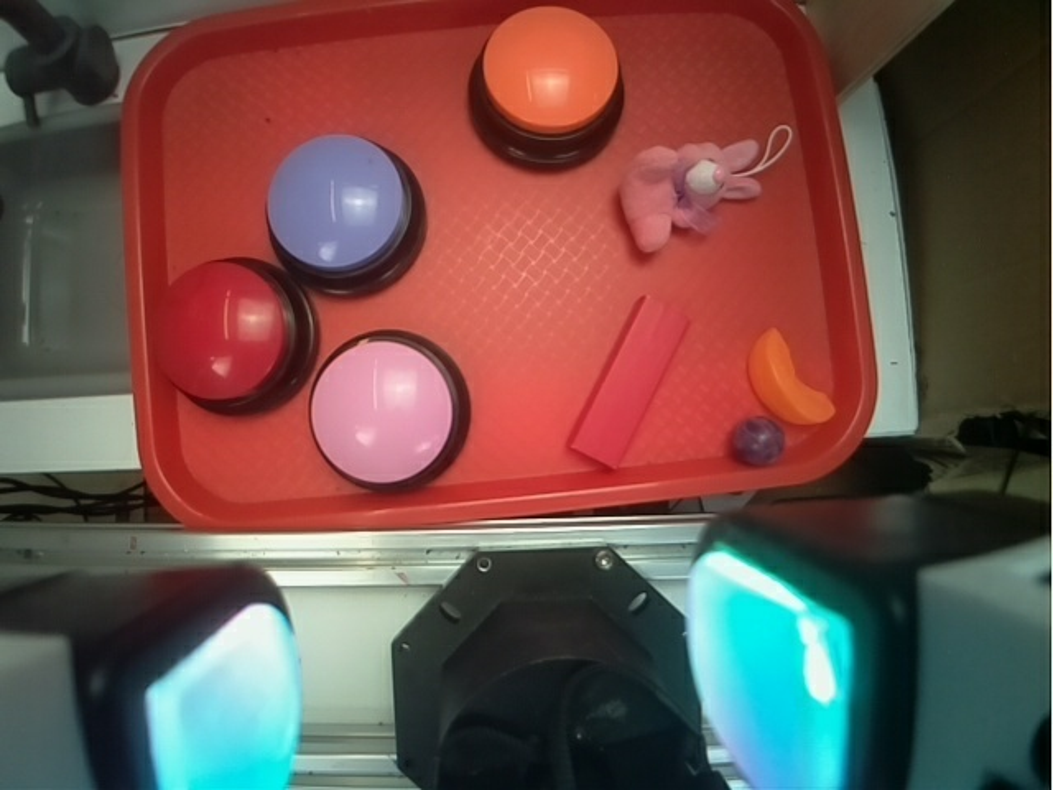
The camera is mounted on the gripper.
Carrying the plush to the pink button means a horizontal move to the left in the frame.
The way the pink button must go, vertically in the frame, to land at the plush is up.
